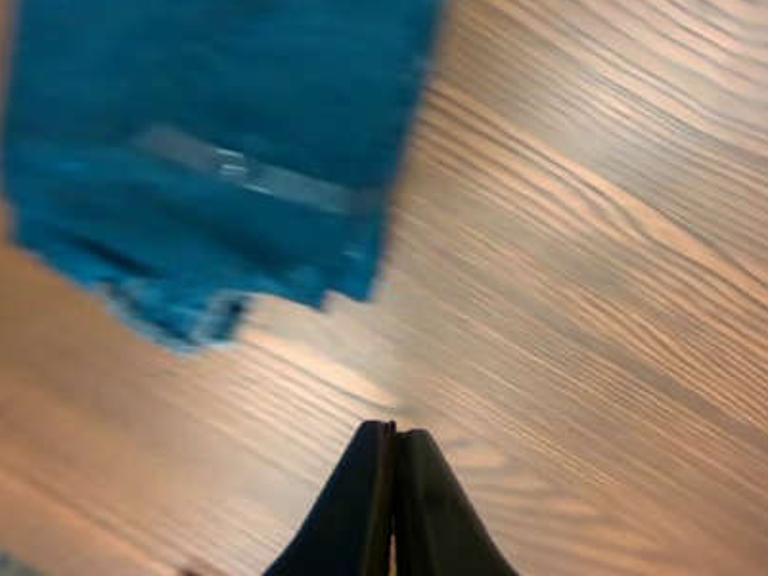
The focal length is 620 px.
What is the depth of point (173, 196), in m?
0.278
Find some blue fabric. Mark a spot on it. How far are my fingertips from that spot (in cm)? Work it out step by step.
Where the fingertips would meet: pixel (392, 453), depth ≈ 9.5 cm
Blue fabric: pixel (228, 8), depth ≈ 25.6 cm
Forward = object depth - fingertip depth = 25.6 - 9.5 = 16.1 cm
Right of the fingertips ≈ -6.9 cm
Down from the fingertips ≈ -12.7 cm
Straight-line distance = √(forward² + right² + down²) = √(16.1² + (-6.9)² + (-12.7)²) = 21.6 cm
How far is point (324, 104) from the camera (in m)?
0.264
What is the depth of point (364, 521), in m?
0.064
